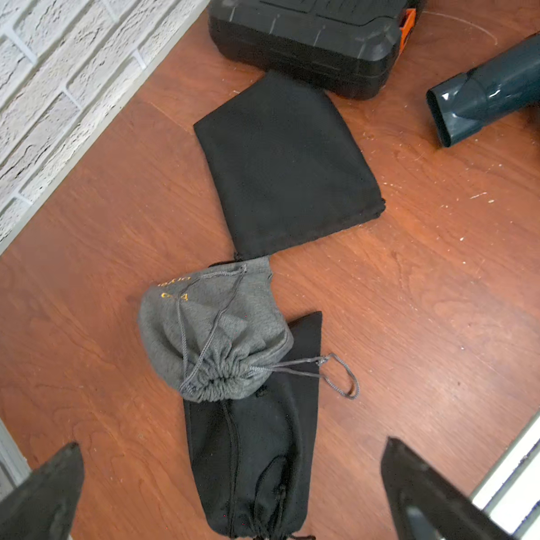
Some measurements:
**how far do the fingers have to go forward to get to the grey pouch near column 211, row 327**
15.8 cm

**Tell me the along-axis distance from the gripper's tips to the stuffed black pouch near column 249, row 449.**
13.8 cm

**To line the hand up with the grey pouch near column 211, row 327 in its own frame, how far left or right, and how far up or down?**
2.0 cm to the left and 6.9 cm down

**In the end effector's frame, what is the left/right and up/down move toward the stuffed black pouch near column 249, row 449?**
1.4 cm to the right and 19.4 cm down

